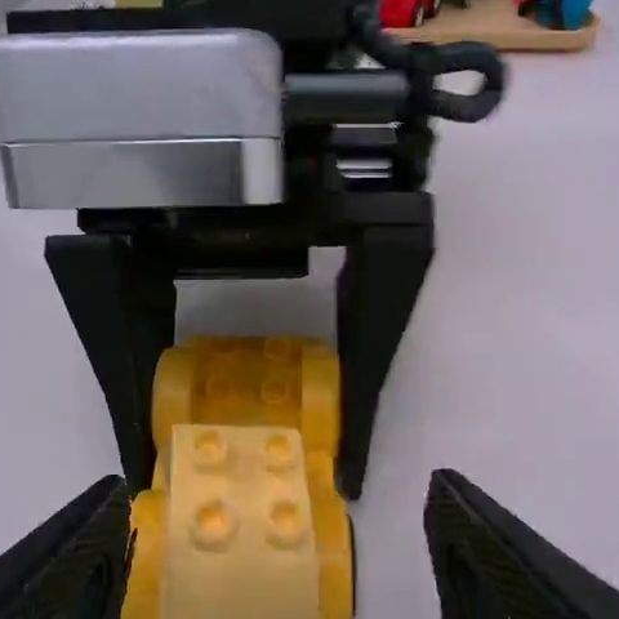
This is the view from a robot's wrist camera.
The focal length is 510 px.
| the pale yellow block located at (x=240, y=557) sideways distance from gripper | left 8 millimetres |
